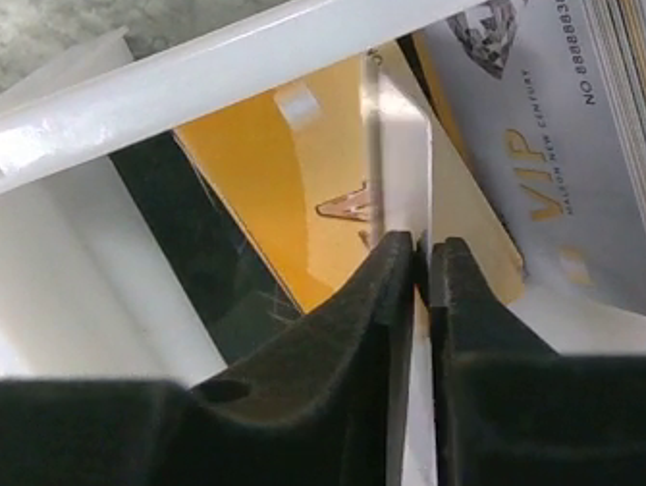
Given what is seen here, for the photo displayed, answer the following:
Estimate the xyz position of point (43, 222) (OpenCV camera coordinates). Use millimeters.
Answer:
(-70, -6, 207)

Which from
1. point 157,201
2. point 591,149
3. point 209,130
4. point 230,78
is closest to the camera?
point 230,78

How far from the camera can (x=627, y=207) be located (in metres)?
0.143

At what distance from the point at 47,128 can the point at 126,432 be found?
0.092 meters

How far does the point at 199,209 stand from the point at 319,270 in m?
0.036

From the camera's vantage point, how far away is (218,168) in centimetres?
18.5

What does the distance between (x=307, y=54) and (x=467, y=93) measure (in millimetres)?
70

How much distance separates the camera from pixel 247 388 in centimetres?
8.0

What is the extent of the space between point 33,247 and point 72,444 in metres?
0.179

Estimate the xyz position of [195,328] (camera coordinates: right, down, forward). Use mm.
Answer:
(-34, 23, 223)

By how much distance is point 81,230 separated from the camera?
21.0cm

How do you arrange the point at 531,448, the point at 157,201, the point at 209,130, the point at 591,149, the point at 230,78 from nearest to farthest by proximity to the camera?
1. the point at 531,448
2. the point at 230,78
3. the point at 591,149
4. the point at 209,130
5. the point at 157,201

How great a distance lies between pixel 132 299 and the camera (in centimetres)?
21.8

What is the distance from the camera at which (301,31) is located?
11.1cm

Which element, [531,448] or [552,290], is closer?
[531,448]

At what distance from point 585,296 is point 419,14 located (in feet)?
0.328

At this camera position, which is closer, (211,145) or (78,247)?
(211,145)

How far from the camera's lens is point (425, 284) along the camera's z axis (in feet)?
0.375

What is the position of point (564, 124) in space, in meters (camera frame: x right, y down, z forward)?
(0.048, -0.023, 0.145)

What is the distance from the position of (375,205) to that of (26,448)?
0.518 ft

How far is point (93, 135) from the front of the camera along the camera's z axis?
119 millimetres

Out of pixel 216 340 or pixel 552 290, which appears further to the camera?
pixel 216 340

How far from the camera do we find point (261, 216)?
0.628 ft
